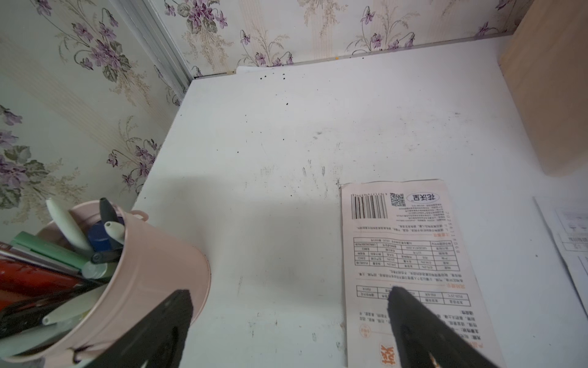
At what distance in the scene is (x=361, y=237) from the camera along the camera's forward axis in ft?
0.721

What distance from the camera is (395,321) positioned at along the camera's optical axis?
0.297ft

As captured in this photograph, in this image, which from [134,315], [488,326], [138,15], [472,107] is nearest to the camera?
[134,315]

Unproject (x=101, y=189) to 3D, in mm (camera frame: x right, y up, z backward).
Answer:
(-294, -12, -321)

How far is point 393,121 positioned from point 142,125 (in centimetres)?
44.0

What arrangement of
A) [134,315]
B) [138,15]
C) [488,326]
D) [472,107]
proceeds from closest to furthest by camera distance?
[134,315]
[488,326]
[472,107]
[138,15]

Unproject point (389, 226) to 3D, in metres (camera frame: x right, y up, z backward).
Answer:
(0.105, -0.045, -0.220)

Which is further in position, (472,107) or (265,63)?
(265,63)

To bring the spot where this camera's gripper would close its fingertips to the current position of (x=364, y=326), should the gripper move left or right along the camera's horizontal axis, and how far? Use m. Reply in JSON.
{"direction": "right", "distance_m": 0.065}

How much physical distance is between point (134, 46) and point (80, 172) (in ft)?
0.774

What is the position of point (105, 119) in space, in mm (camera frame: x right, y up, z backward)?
(-296, 93, -330)

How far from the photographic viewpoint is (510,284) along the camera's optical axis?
179mm

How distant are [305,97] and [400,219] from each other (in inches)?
9.36

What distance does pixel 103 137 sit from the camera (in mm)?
328

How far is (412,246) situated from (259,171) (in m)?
0.201

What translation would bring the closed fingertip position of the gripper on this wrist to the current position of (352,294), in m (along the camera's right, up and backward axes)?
(0.058, -0.050, -0.100)

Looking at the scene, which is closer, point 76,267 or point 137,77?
point 76,267

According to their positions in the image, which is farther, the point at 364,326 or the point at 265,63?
the point at 265,63

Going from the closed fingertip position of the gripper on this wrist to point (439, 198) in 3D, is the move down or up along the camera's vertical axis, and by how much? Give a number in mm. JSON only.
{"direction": "up", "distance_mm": 33}

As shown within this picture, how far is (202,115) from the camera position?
1.264 ft

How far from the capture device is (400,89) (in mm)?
322

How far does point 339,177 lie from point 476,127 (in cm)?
18.4

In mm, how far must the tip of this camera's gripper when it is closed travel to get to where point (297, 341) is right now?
125

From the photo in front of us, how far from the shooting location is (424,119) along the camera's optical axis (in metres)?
0.283

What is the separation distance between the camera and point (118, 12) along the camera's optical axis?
0.351m

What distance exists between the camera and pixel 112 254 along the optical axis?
138 millimetres

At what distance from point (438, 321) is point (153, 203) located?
339mm
